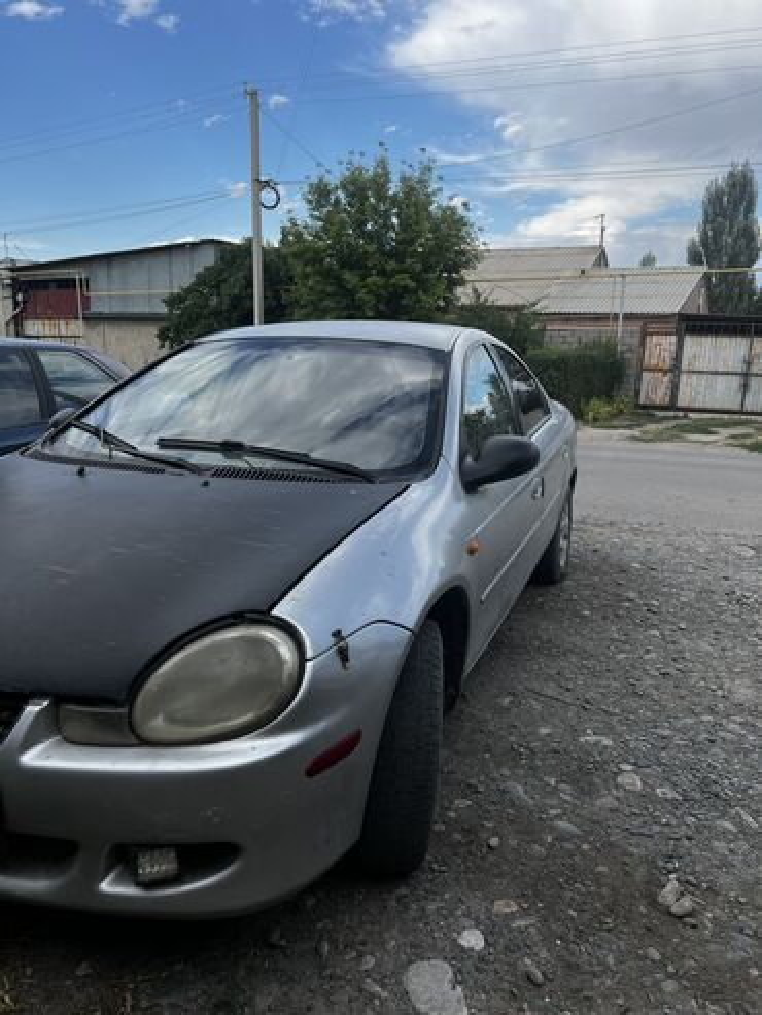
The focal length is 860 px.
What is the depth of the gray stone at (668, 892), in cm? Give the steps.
Endpoints: (676, 878), (659, 904)
Physical span ≈ 8.6 cm
Span in the image = √((676 − 659)² + (904 − 878)²) = 31 px
Distance from the camera = focal length × physical span ÷ span in the image = 860 × 8.6 ÷ 31 = 238.6 cm
